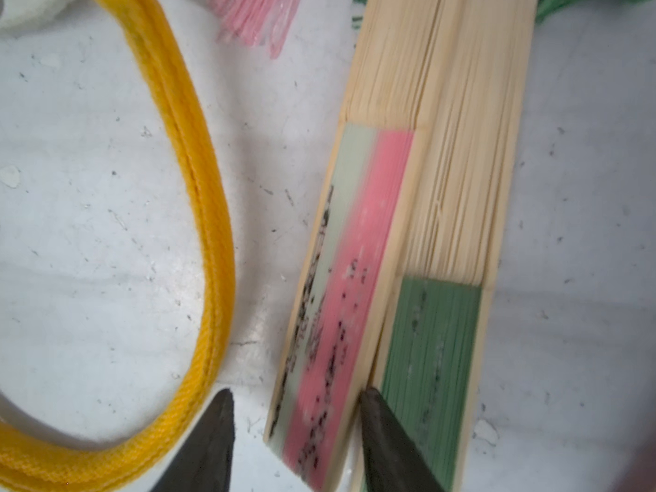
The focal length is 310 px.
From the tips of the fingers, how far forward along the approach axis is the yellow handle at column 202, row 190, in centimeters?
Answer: 2.9 centimeters
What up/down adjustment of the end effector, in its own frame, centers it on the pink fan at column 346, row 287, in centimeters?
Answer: 3.2 centimeters up
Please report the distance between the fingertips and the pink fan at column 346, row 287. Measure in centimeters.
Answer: 3.7 centimeters
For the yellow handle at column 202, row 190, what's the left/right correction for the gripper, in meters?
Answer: 0.031 meters left
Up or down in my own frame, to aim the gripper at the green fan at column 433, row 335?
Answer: up
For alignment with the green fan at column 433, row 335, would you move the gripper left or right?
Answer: right
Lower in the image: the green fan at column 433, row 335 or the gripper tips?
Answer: the gripper tips
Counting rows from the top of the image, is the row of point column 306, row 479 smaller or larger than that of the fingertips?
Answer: larger
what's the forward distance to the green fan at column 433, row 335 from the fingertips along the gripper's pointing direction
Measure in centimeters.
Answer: 0.6 centimeters
